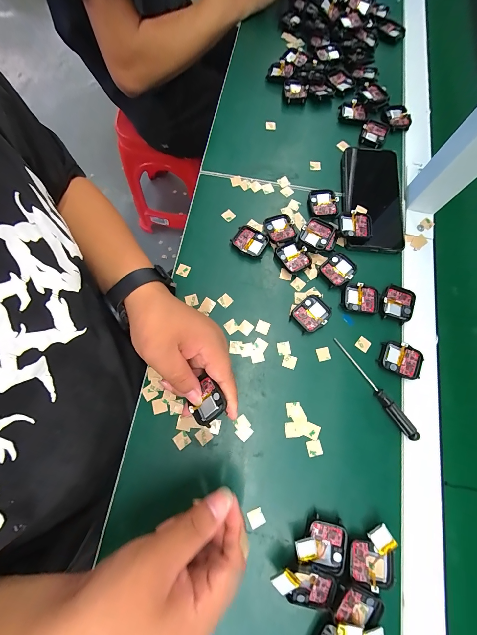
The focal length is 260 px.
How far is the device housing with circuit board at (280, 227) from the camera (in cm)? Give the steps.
Opposite edges: (266, 234), (293, 225)
Real size ≈ 3.9 cm
Size in the image = sqrt((293 - 266)^2 + (234 - 225)^2) = 28 px
Depth = focal length * real size / size in the image = 260 * 3.9 / 28 = 36.2 cm
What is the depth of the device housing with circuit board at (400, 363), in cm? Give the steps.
Opposite edges: (379, 354), (421, 366)
Real size ≈ 5.2 cm
Size in the image = sqrt((421 - 379)^2 + (366 - 354)^2) = 44 px
Depth = focal length * real size / size in the image = 260 * 5.2 / 44 = 30.7 cm
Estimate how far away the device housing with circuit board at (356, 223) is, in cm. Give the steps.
Opposite edges: (339, 225), (371, 226)
Real size ≈ 4.3 cm
Size in the image = sqrt((371 - 339)^2 + (226 - 225)^2) = 32 px
Depth = focal length * real size / size in the image = 260 * 4.3 / 32 = 34.9 cm
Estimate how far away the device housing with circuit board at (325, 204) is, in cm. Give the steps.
Opposite edges: (307, 202), (339, 202)
Real size ≈ 4.4 cm
Size in the image = 339 - 307 = 32 px
Depth = focal length * real size / size in the image = 260 * 4.4 / 32 = 35.8 cm
